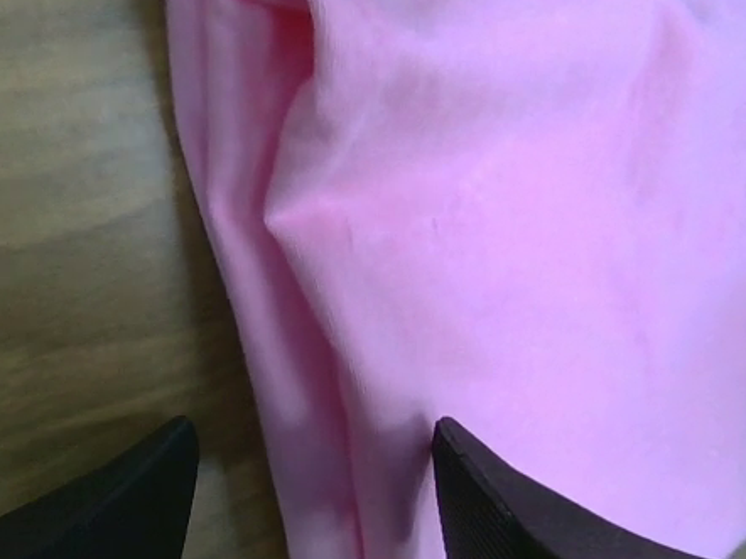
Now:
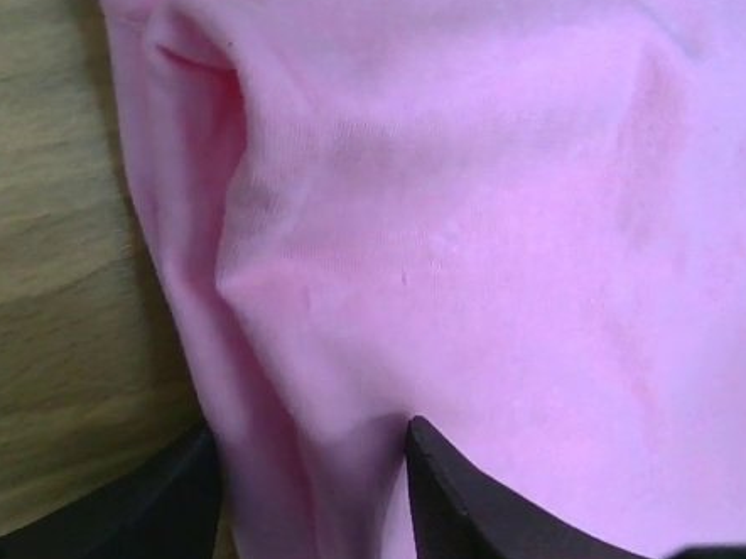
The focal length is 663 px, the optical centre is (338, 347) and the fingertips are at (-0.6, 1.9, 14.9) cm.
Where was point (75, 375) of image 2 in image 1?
[119, 312]
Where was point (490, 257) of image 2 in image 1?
[511, 207]
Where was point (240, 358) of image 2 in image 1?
[283, 296]
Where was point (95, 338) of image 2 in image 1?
[138, 276]
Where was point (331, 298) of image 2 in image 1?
[371, 237]
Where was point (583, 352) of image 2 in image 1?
[591, 302]
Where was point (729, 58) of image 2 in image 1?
[731, 24]
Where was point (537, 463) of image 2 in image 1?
[550, 410]
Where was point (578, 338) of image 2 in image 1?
[587, 288]
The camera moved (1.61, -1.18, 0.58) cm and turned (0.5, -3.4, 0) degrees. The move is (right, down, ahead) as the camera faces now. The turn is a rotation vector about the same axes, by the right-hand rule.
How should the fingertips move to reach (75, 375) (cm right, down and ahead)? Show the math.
In image 1: (119, 312)
Lens distortion: small
Without the rotation = (119, 312) rotated by (-0.5, 3.4, 0) degrees = (162, 318)
Parallax in x = 162 - 75 = 87 px
Pixels from centre = 162 - 338 = -176 px
Depth = (focal length * move right - pixels from centre * move ahead) / parallax = (663 * 1.61 - (-176) * 0.58) / 87 = (1067.43 - (-102.08)) / 87 = 1169.51 / 87 = 13.4 cm
Right of the camera = (x - centre x) * depth / focal length = (75 - 338) * 13.4 / 663 = -5.3 cm
Down from the camera = (y - centre y) * depth / focal length = (375 - 347) * 13.4 / 663 = 0.6 cm
Offset = (right, down, depth) - fingertips = (-5.3, 0.6, 13.4) - (-0.6, 1.9, 14.9) = (-4.7, -1.3, -1.5) cm
Between the fingers? no
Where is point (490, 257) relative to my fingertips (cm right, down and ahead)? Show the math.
In image 1: (511, 207)
Lens distortion: small
Without the rotation = (511, 207) rotated by (-0.5, 3.4, 0) degrees = (553, 211)
Parallax in x = 553 - 490 = 63 px
Pixels from centre = 553 - 338 = 215 px
Depth = (focal length * move right - pixels from centre * move ahead) / parallax = (663 * 1.61 - 215 * 0.58) / 63 = (1067.43 - 124.7) / 63 = 942.73 / 63 = 15.0 cm
Right of the camera = (x - centre x) * depth / focal length = (490 - 338) * 15.0 / 663 = 3.4 cm
Down from the camera = (y - centre y) * depth / focal length = (257 - 347) * 15.0 / 663 = -2.0 cm
Offset = (right, down, depth) - fingertips = (3.4, -2.0, 15.0) - (-0.6, 1.9, 14.9) = (4.0, -3.9, 0.1) cm
Between the fingers? no
